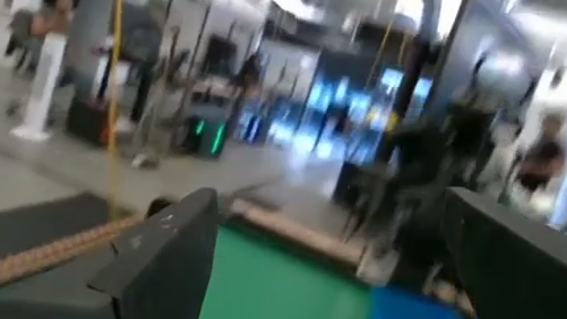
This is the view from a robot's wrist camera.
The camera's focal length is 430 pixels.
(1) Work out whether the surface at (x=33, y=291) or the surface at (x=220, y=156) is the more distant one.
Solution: the surface at (x=220, y=156)
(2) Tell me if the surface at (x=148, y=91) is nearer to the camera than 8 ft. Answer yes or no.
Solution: no
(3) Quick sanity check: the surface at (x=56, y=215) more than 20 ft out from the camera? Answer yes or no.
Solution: no
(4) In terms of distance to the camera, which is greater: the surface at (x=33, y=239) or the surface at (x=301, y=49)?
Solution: the surface at (x=301, y=49)
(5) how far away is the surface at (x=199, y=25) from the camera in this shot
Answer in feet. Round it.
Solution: around 15 ft
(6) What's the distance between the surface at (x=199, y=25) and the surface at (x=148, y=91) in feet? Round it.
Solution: around 3 ft
